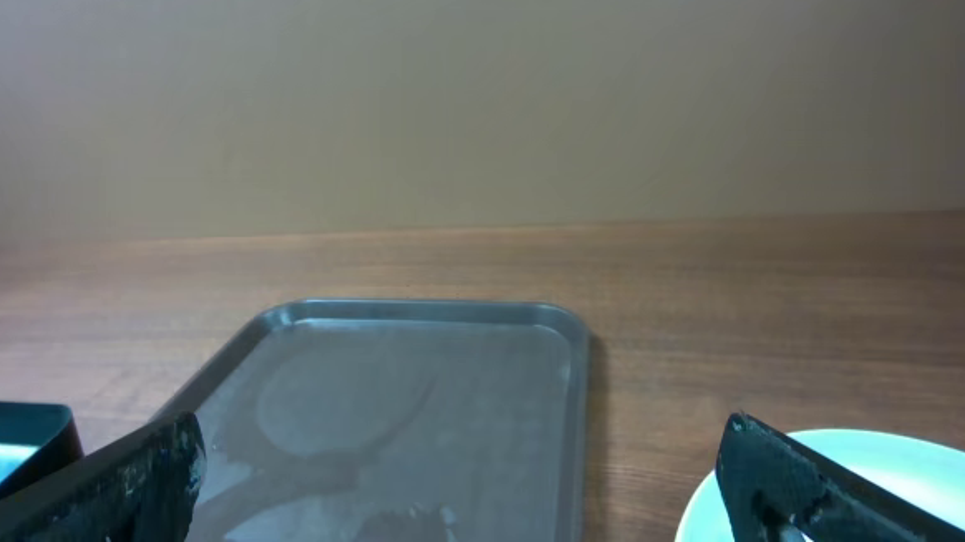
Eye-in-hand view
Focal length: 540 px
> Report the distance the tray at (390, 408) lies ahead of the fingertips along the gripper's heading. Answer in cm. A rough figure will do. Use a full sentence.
The along-axis distance from the fingertips to the tray at (390, 408) works out to 22 cm.
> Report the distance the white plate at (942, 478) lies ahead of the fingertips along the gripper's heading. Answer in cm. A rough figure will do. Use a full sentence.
The along-axis distance from the fingertips to the white plate at (942, 478) works out to 11 cm.
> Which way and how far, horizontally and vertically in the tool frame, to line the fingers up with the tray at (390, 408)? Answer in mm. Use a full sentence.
To center the tray at (390, 408) on the tool axis, the gripper moves 51 mm left and 190 mm down.
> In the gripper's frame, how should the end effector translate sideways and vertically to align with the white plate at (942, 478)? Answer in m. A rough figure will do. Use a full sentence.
Aligning the claw with the white plate at (942, 478) in the end effector's frame takes 0.22 m right and 0.13 m down.
